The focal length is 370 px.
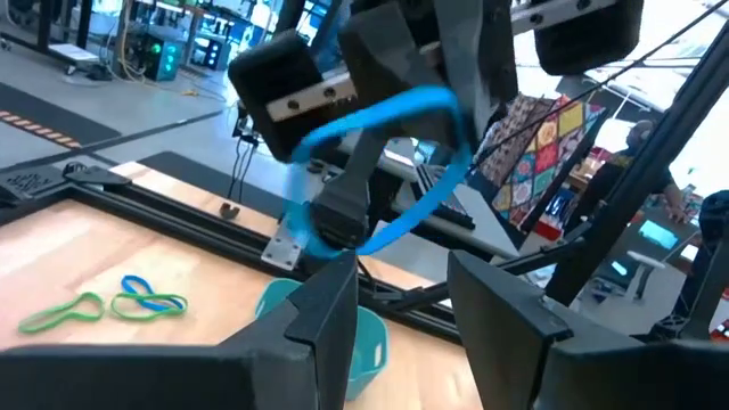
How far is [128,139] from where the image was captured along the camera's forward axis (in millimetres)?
2550

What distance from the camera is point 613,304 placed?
2646 mm

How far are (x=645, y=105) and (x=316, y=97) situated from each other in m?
3.759

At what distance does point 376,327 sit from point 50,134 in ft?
8.799

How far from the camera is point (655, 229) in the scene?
9.226 feet

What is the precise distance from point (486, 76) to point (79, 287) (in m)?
0.454

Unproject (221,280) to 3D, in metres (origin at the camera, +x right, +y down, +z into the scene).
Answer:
(-0.198, 0.098, 0.500)

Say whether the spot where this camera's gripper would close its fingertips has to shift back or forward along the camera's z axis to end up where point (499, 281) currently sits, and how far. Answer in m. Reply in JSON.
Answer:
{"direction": "back", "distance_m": 0.027}

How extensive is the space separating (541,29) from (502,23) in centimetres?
3.8

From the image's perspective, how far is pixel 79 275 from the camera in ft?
1.340

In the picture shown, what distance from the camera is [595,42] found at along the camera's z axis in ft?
0.578

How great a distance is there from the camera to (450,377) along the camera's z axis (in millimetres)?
513

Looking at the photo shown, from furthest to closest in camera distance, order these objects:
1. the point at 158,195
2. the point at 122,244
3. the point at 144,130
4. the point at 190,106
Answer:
the point at 190,106 → the point at 144,130 → the point at 158,195 → the point at 122,244

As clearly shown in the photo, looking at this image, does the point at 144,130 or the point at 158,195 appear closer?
the point at 158,195

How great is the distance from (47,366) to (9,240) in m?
0.530

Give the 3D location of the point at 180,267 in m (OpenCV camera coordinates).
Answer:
(-0.249, 0.078, 0.490)

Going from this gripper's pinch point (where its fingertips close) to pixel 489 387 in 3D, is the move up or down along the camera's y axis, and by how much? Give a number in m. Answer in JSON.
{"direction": "down", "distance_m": 0.020}

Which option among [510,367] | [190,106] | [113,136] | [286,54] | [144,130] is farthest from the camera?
[190,106]

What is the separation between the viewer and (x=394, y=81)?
0.142m

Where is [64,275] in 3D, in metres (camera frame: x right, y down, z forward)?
(-0.333, 0.073, 0.400)

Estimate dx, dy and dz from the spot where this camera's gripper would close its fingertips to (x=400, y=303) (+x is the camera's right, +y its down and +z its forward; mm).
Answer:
(41, 129, 465)

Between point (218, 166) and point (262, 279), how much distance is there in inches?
96.46

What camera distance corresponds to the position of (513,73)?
0.546 ft

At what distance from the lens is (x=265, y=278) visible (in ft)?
1.787

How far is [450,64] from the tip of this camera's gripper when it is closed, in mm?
74

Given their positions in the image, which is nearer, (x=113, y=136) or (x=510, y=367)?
(x=510, y=367)

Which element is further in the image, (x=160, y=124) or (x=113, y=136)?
(x=160, y=124)
